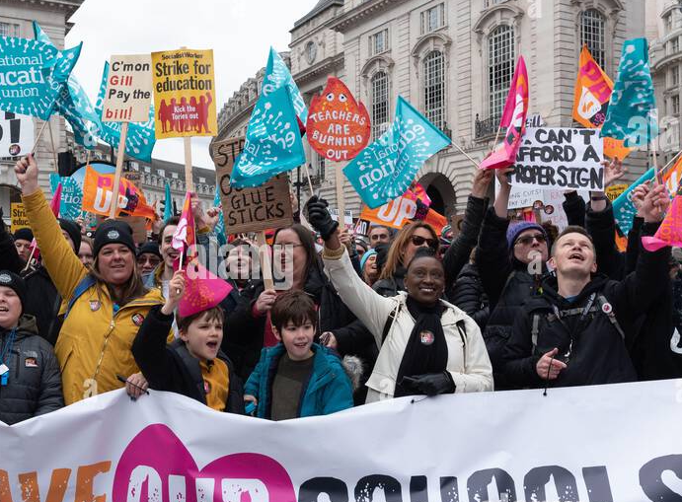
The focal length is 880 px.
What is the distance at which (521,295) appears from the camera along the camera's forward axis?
536cm

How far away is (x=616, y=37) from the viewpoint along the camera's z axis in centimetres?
4109

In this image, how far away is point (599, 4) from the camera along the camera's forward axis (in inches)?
1592

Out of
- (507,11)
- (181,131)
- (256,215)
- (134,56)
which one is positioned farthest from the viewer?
(507,11)

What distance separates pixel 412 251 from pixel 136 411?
2376 millimetres

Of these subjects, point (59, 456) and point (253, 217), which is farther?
point (253, 217)

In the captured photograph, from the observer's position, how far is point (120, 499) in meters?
3.94

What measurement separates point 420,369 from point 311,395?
56cm

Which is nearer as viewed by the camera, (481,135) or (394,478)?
(394,478)

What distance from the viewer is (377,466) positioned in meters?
3.94

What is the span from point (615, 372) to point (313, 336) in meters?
1.44

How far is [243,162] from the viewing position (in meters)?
6.22

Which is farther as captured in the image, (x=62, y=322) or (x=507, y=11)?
(x=507, y=11)

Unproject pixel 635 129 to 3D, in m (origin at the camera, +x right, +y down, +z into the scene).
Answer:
(2.05, -0.84, 6.52)

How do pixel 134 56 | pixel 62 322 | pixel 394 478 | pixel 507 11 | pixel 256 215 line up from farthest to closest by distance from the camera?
pixel 507 11
pixel 134 56
pixel 256 215
pixel 62 322
pixel 394 478

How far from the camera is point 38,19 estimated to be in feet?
160

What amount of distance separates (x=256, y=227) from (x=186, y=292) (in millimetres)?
1725

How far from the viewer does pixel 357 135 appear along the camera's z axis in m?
8.31

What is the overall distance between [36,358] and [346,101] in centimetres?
478

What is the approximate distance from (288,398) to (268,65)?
3640mm

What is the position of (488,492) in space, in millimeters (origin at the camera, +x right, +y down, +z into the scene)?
(638, 1059, 3870)

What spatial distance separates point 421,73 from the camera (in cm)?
4696

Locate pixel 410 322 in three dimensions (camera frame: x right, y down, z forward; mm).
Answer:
(349, 372, 4552)
